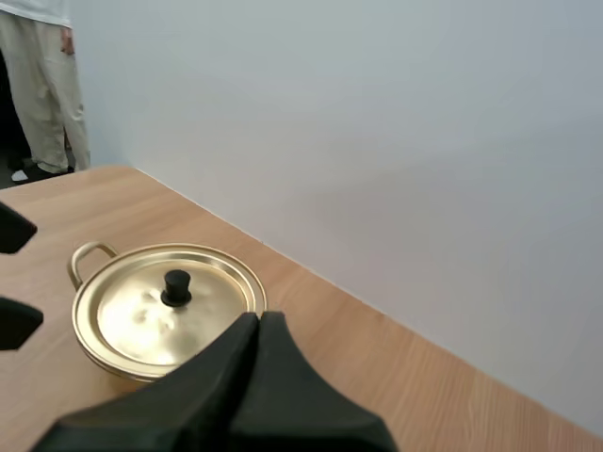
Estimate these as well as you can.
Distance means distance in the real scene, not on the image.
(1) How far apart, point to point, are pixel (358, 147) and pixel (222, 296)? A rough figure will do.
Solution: approx. 22 cm
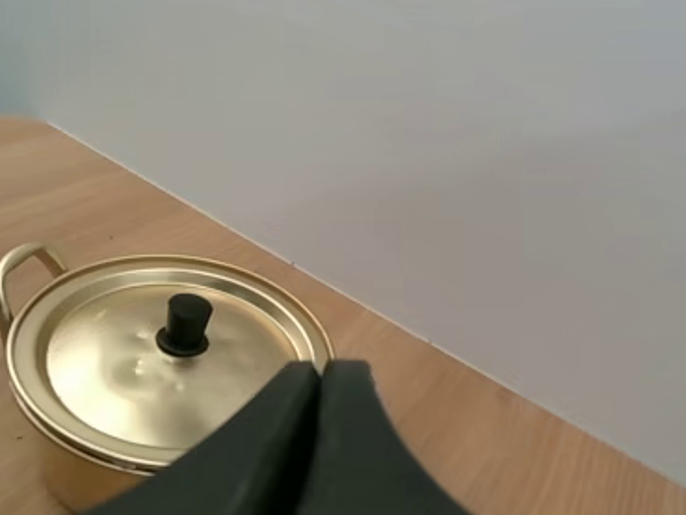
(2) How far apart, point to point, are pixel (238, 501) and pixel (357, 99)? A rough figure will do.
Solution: approx. 49 cm
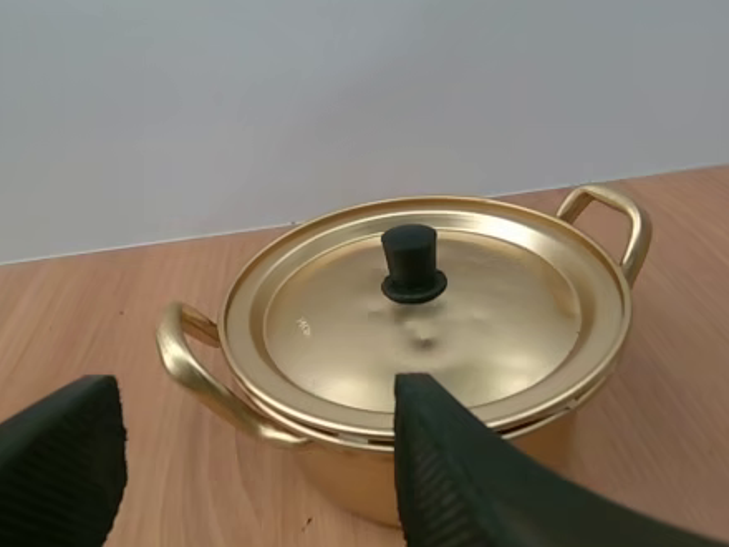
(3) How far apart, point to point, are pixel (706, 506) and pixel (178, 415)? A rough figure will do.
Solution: approx. 24 cm
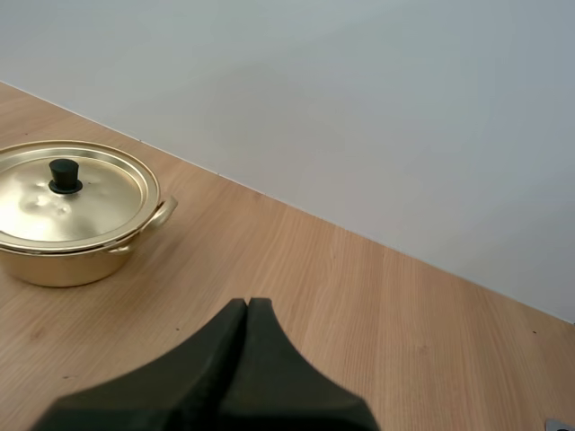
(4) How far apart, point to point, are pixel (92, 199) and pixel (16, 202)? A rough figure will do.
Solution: approx. 6 cm
